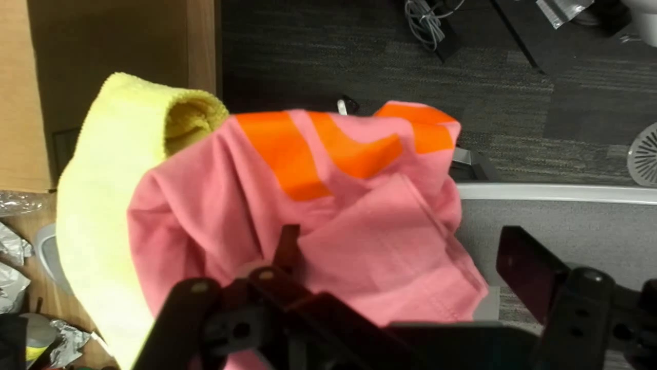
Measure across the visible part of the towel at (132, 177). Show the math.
Physical size ~ 12.8 cm
Edges: (85, 308), (165, 86)
Apparent size = sqrt((165 - 85)**2 + (308 - 86)**2) = 236 px
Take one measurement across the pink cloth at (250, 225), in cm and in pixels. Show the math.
Physical size ~ 14.3 cm
Edges: (130, 236), (460, 208)
Apparent size = sqrt((460 - 130)**2 + (236 - 208)**2) = 331 px
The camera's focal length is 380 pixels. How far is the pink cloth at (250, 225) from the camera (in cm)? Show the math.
Depth = focal length * physical size / apparent size = 380 * 14.3 / 331 = 16.4 cm
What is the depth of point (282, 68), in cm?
121.4
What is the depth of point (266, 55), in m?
1.21
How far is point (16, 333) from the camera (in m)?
0.60
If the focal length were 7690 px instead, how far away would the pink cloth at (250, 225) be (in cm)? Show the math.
Depth = focal length * physical size / apparent size = 7690 * 14.3 / 331 = 332.2 cm
